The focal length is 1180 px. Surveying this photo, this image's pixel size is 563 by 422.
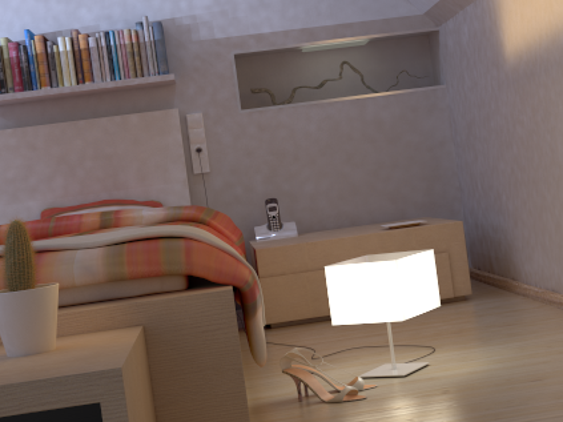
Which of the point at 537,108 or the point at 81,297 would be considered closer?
the point at 81,297

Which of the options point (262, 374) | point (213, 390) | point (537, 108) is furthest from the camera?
point (537, 108)

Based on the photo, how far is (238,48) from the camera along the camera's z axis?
18.7 feet

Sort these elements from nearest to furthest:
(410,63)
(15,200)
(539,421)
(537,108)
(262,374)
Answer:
(539,421), (262,374), (537,108), (15,200), (410,63)

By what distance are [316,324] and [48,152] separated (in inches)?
64.2

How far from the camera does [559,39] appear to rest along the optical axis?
3867mm

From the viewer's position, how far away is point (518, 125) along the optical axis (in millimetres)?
4525

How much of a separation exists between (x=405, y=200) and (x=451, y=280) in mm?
992

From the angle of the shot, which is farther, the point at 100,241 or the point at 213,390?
the point at 100,241

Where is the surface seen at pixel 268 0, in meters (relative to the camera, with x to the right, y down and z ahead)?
(-0.06, -1.01, 5.70)

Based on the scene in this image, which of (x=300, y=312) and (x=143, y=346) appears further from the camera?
(x=300, y=312)

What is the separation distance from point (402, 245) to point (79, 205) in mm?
1592

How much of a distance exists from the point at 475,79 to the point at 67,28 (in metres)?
1.96

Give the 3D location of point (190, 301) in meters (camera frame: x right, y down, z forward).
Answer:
(-0.20, 0.20, 2.68)

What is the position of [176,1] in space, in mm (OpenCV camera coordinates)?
(-501, -1000, 5676)

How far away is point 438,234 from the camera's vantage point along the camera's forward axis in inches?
190

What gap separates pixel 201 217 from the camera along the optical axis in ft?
15.1

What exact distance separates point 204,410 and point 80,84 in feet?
10.1

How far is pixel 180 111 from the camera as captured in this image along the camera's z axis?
5687 millimetres

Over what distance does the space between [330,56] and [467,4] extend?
1.11 metres

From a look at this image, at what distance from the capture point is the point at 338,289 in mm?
3305

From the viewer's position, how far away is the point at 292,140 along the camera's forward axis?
18.8ft

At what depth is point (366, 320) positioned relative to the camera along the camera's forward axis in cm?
327
